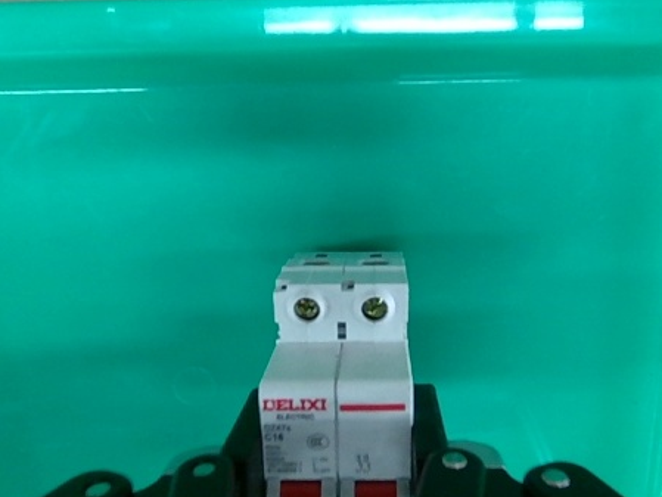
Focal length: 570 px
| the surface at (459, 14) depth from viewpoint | 0.151 m |
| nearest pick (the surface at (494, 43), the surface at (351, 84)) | the surface at (494, 43) |
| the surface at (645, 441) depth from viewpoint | 0.218 m |
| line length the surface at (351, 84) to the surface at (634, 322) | 0.135 m |
